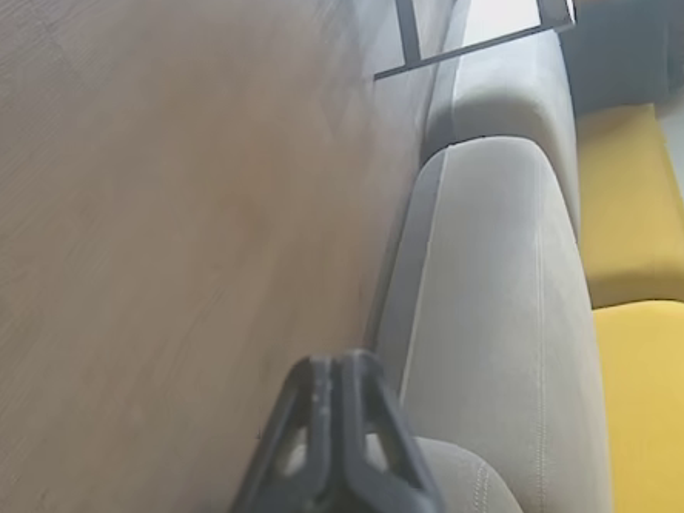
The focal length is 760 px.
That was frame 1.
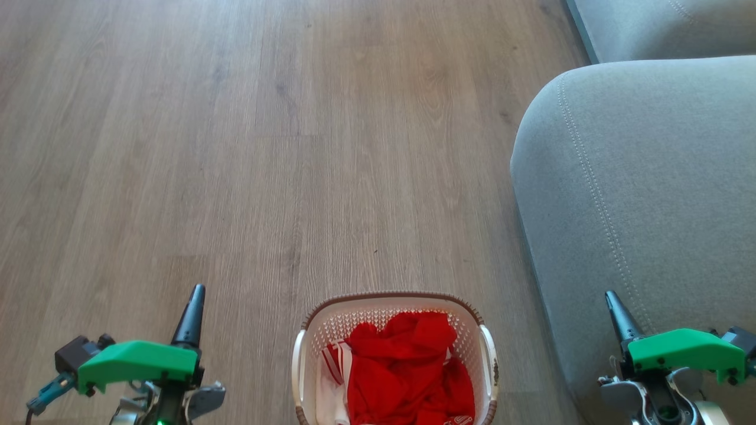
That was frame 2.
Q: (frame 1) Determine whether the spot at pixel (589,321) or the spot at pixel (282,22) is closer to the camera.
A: The spot at pixel (282,22).
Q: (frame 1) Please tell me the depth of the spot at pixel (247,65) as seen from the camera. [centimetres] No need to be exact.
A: 119 cm.
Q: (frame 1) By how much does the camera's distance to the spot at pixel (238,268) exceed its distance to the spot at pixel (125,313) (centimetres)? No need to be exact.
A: 23 cm.
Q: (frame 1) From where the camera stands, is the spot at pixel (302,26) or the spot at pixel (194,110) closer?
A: The spot at pixel (194,110).
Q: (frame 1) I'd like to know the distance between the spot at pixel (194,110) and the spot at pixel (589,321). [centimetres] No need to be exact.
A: 99 cm.
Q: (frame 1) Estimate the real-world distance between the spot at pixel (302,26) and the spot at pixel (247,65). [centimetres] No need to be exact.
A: 28 cm.
